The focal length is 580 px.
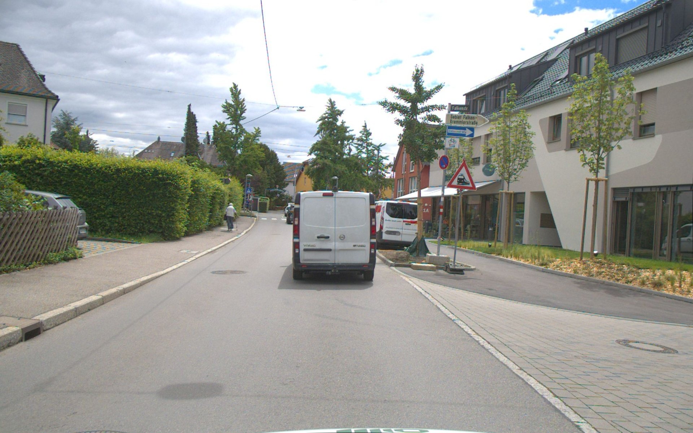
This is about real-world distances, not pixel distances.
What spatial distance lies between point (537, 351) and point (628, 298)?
26.0 feet

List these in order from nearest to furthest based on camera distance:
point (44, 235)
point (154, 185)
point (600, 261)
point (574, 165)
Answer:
1. point (44, 235)
2. point (600, 261)
3. point (154, 185)
4. point (574, 165)

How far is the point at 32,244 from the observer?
1142 cm

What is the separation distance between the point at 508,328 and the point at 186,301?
541 cm

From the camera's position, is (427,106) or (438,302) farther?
(427,106)

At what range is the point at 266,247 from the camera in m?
22.5

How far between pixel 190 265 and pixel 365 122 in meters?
62.0

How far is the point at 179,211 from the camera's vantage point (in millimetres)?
21770

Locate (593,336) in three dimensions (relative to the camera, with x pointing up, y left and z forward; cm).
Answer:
(-170, -348, 838)

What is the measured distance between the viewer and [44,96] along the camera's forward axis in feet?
134

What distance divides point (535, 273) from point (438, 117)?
6.33 metres

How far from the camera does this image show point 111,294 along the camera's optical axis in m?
9.90

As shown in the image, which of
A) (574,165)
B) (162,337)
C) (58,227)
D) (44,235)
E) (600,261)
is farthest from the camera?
(574,165)

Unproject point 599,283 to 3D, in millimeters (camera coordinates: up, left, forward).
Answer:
(-1817, -6737, 15877)

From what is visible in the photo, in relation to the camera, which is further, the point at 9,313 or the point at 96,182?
the point at 96,182

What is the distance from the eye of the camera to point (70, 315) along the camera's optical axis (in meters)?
8.19

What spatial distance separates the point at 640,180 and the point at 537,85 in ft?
41.9

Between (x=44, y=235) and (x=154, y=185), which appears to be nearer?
(x=44, y=235)

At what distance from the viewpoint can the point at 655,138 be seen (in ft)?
71.4

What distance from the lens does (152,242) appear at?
65.4ft

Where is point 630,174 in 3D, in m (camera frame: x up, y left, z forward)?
(1.45, -10.97, 22.96)

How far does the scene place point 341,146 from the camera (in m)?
66.3

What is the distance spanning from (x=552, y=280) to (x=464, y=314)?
7436 millimetres
